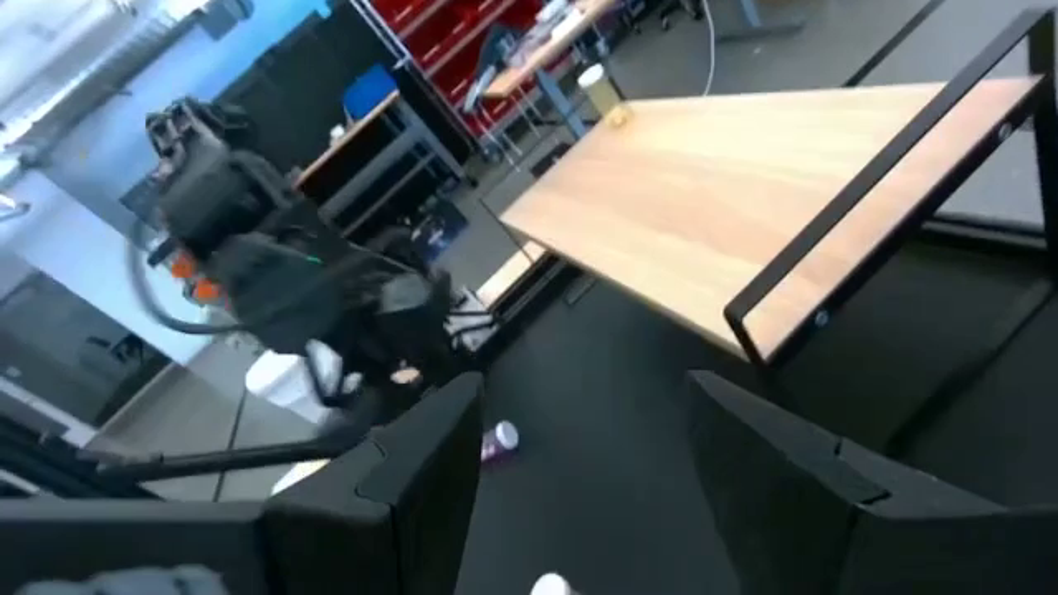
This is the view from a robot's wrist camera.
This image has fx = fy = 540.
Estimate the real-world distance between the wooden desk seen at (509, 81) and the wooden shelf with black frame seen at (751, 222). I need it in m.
2.392 m.
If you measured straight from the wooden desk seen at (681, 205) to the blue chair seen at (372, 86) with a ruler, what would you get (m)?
3.906 m.
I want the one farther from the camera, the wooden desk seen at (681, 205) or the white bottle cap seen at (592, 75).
The white bottle cap.
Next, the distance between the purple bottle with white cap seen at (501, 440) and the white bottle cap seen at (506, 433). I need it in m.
0.008 m.
